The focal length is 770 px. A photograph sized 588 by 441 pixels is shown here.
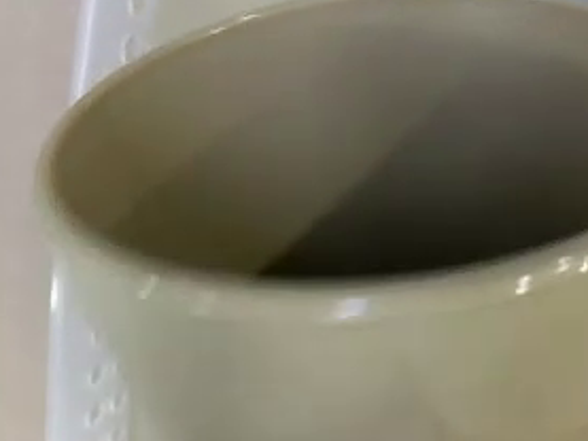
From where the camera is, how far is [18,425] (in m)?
0.283

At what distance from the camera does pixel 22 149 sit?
0.266m

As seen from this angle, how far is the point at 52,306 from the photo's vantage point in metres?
0.271

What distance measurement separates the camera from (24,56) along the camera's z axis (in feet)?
0.855

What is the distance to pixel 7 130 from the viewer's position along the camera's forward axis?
10.49 inches

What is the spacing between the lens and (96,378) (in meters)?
0.197
